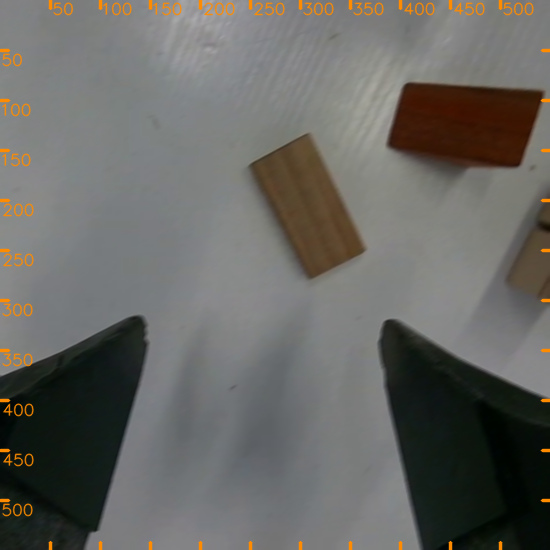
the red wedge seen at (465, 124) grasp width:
1.2 inches
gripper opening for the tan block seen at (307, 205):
1.1 inches
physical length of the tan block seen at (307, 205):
2.3 inches
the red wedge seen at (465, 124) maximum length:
2.3 inches
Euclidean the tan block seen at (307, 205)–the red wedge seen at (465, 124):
2.9 inches
